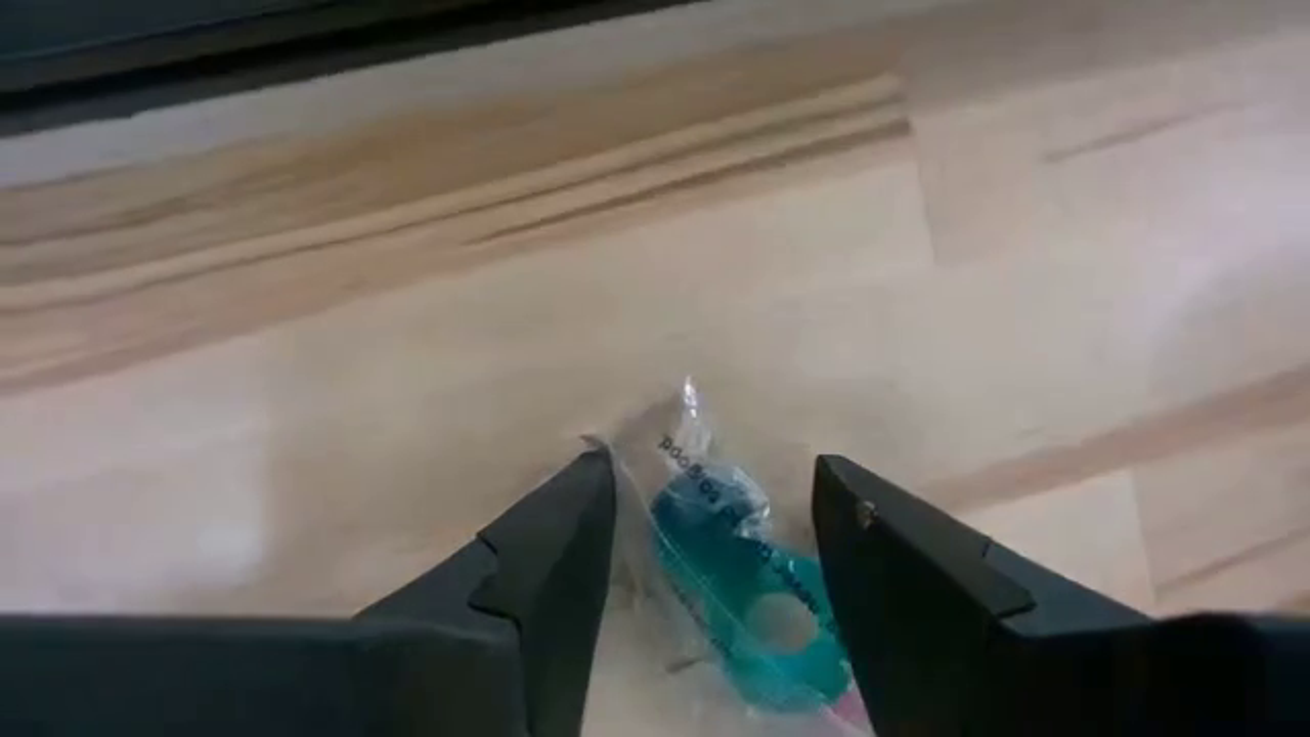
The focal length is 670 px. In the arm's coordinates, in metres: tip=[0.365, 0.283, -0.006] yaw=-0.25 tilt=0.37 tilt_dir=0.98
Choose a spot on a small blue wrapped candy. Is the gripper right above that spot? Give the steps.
Small blue wrapped candy: at (737, 584)
Where the gripper would land: (720, 489)
Gap right in the picture ≈ 0.001 m
Gap up in the picture ≈ -0.013 m
Picture right, in the arm's axes = (cos(yaw), sin(yaw)) = (cos(-0.25), sin(-0.25)) = (0.969, -0.247)
Picture up, in the arm's axes = (-sin(yaw), cos(yaw)) = (0.247, 0.969)
Move = gap right * picture right + gap up * picture up = 0.001 * (0.969, -0.247) + (-0.013) * (0.247, 0.969) = (-0.002, -0.013) m
New position = tip + move = (0.365, 0.283) + (-0.002, -0.013) = (0.363, 0.270) m
Distance to move = sqrt((-0.002)^2 + (-0.013)^2) = 0.013 m
Lined up (within 0.02 m)? 0.013 < 0.02, so yes
